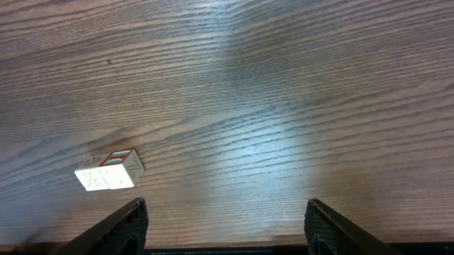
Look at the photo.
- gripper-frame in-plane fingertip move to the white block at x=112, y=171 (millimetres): left 117, down 69
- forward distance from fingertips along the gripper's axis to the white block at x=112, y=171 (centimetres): 12.4
